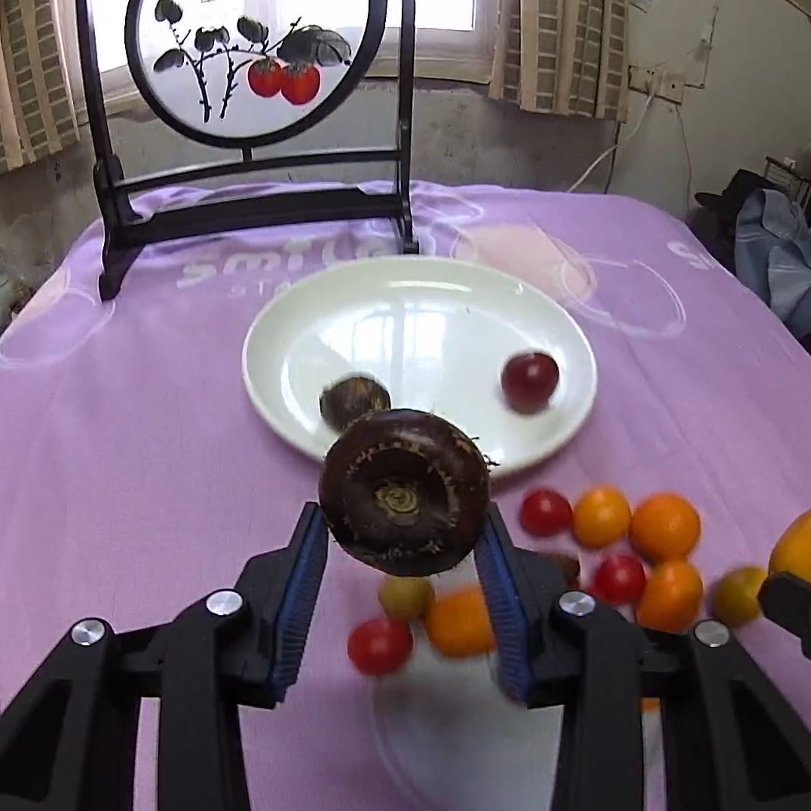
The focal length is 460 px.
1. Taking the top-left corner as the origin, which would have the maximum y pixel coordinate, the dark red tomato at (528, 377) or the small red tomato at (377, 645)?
The small red tomato
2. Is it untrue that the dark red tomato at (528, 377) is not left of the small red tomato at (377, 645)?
No
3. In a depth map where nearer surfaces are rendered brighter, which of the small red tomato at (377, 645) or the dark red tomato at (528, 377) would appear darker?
The dark red tomato
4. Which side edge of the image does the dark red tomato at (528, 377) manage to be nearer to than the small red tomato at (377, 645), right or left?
Right
